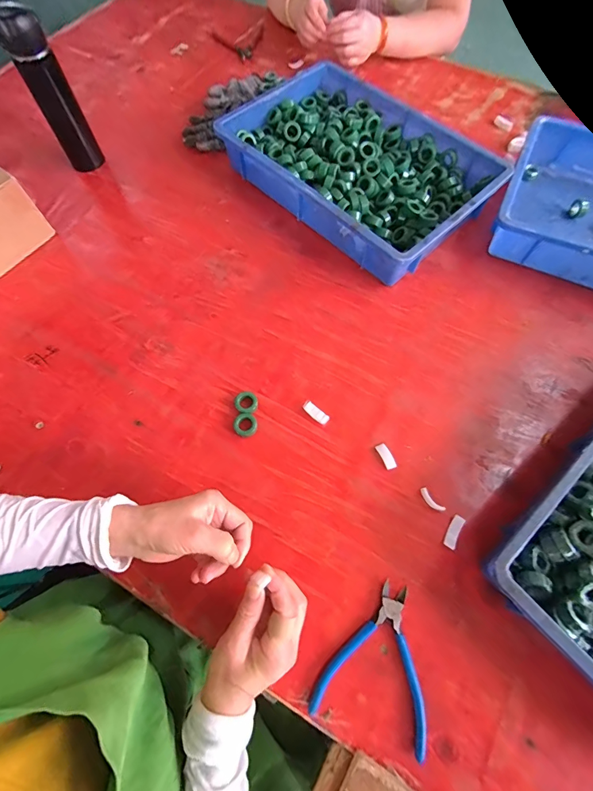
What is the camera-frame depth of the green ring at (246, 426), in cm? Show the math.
Edge pixels: (232, 425), (257, 425)
True size parallel to the image plane ≈ 3.3 cm
Size in pixels = 257 - 232 = 25 px
Focal length ≈ 360 px
Depth = focal length × true size / size in pixels = 360 × 3.3 / 25 = 47.5 cm
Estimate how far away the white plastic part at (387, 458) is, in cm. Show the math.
Edge pixels: (378, 444), (393, 469)
True size parallel to the image plane ≈ 3.9 cm
Size in pixels = √((393 - 378)² + (469 - 444)²) = 29 px
Depth = focal length × true size / size in pixels = 360 × 3.9 / 29 = 48.4 cm
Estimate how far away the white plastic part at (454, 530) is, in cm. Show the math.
Edge pixels: (460, 516), (448, 548)
True size parallel to the image plane ≈ 4.2 cm
Size in pixels = √((460 - 448)² + (548 - 516)²) = 34 px
Depth = focal length × true size / size in pixels = 360 × 4.2 / 34 = 44.5 cm
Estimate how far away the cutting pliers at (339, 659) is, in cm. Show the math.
Edge pixels: (386, 581), (421, 764)
True size parallel to the image plane ≈ 19.9 cm
Size in pixels = √((421 - 386)² + (764 - 581)²) = 186 px
Depth = focal length × true size / size in pixels = 360 × 19.9 / 186 = 38.5 cm
